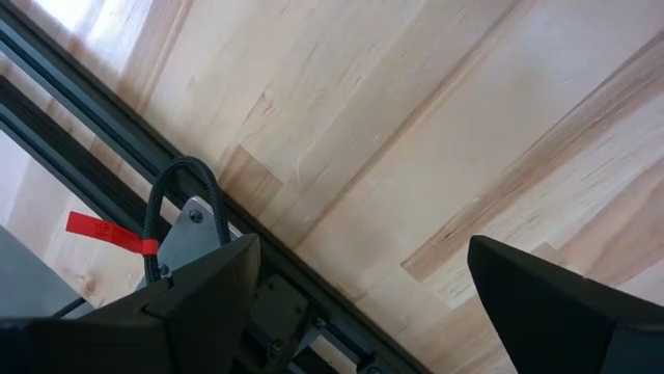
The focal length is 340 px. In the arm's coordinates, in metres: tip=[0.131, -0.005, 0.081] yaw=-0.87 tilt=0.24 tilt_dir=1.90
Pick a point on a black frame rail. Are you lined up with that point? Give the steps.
Black frame rail: at (28, 46)
Spot straight below the gripper: (388, 181)
Gap right in the image ≈ -0.236 m
Gap up in the image ≈ 0.083 m
Image right, in the arm's axes = (cos(yaw), sin(yaw)) = (cos(-0.87), sin(-0.87)) = (0.645, -0.764)
Image up, in the arm's axes = (-sin(yaw), cos(yaw)) = (0.764, 0.645)
Move = gap right * image right + gap up * image up = -0.236 * (0.645, -0.764) + 0.083 * (0.764, 0.645) = (-0.089, 0.234) m
Target = tip + move = (0.131, -0.005) + (-0.089, 0.234) = (0.042, 0.229) m
Length of the move = sqrt((-0.089)^2 + 0.234^2) = 0.250 m
Lined up (within 0.02 m)? 0.250 >= 0.02, so no
